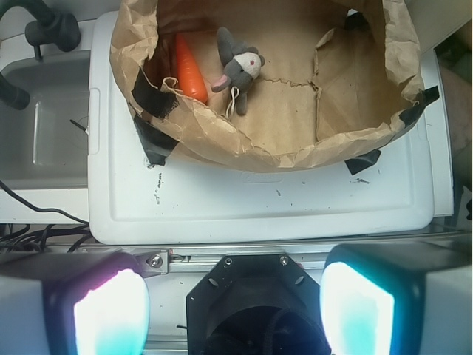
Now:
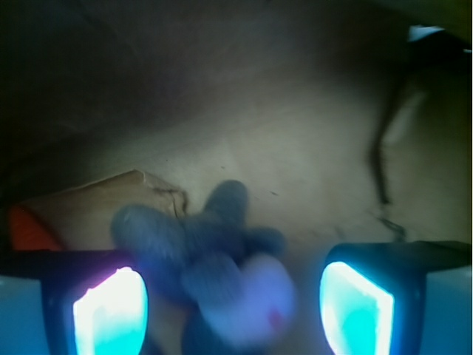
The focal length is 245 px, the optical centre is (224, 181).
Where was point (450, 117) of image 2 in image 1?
[355, 51]
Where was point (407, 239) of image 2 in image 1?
[321, 96]
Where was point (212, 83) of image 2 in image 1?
[257, 15]
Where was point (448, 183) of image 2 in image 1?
[349, 81]
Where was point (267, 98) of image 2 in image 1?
[277, 27]
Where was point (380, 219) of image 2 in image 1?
[310, 83]
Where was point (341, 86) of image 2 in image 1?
[308, 30]
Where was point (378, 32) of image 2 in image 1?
[326, 10]
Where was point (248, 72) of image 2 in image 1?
[271, 15]
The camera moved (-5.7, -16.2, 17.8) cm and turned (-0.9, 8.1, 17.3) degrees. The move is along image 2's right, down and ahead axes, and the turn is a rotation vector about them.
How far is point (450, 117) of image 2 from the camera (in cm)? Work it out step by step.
In image 1: (355, 51)
Lens distortion: too large to triangulate
Depth by eye ≈ 11.9 cm
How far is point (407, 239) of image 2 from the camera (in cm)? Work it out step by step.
In image 1: (321, 96)
Lens distortion: too large to triangulate
Depth by eye ≈ 12.2 cm
